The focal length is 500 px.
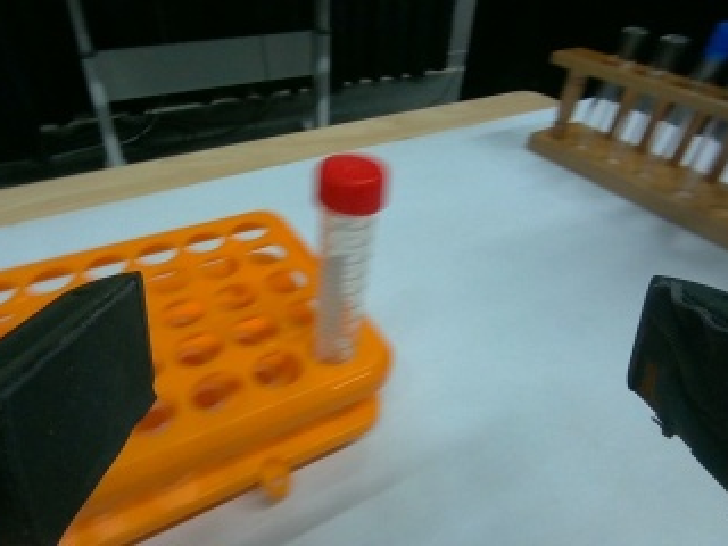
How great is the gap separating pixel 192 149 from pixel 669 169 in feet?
5.479

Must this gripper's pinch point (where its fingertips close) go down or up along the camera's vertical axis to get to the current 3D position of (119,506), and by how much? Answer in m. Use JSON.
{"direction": "down", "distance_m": 0.067}

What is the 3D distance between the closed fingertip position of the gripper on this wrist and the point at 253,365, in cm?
8.3

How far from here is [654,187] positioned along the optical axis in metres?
0.382

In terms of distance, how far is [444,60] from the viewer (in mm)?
2609

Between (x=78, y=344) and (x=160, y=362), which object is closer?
(x=78, y=344)

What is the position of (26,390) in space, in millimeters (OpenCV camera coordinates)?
(-40, 14, 57)

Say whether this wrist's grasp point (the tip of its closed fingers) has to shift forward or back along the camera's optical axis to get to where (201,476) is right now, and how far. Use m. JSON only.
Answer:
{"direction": "forward", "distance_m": 0.053}

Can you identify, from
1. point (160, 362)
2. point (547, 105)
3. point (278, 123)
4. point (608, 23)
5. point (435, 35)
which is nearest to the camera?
point (160, 362)

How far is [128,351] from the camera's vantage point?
7.8cm

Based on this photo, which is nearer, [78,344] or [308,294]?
[78,344]

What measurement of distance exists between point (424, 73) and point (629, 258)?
8.206ft

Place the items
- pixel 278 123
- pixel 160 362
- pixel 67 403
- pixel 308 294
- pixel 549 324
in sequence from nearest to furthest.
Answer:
1. pixel 67 403
2. pixel 160 362
3. pixel 308 294
4. pixel 549 324
5. pixel 278 123

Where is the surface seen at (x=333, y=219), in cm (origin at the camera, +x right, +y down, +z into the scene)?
(-0.9, -1.6, 14.4)

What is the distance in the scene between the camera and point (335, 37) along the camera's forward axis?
219.8 centimetres

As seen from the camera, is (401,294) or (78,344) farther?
(401,294)

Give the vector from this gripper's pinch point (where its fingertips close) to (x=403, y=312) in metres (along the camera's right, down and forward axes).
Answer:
(0.017, 0.014, 0.162)

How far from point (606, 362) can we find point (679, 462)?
5.6cm

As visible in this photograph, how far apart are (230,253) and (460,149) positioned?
0.943 ft

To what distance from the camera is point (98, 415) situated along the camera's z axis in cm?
7.1

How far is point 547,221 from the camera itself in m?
0.362

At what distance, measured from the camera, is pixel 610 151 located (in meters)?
0.428

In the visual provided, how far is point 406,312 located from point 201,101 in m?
2.060

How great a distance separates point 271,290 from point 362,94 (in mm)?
2300

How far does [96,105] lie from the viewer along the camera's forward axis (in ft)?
4.734

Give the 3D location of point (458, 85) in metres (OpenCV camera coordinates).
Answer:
(0.481, -0.963, 2.551)

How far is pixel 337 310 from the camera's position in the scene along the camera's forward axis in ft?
0.550
